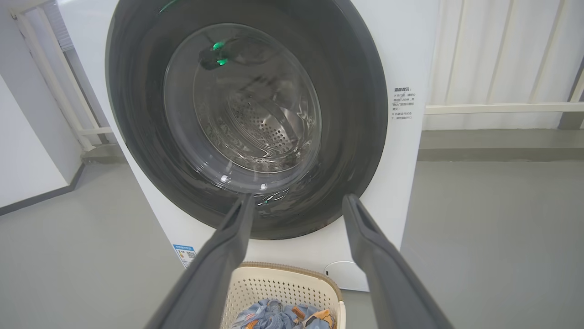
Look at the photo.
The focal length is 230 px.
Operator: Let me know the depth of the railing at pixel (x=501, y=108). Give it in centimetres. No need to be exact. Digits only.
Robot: 95
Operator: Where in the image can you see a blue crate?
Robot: blue crate not found
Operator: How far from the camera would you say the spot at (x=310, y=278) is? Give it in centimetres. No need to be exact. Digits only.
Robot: 47
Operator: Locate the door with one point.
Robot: (x=355, y=137)
